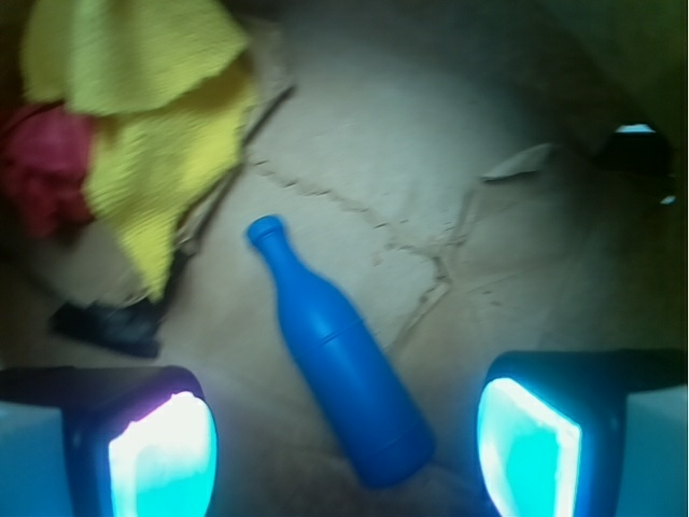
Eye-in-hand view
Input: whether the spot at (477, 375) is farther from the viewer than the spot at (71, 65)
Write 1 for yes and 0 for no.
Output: 1
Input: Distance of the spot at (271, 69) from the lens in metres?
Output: Around 0.148 m.
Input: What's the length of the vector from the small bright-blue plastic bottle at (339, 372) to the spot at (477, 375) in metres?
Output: Around 0.062 m.
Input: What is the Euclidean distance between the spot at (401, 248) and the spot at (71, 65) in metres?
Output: Around 0.136 m.
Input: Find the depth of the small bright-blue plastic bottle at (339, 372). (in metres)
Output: Around 0.129 m.
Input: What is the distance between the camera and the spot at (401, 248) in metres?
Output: Around 0.153 m.
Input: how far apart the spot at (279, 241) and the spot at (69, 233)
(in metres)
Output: Around 0.098 m.
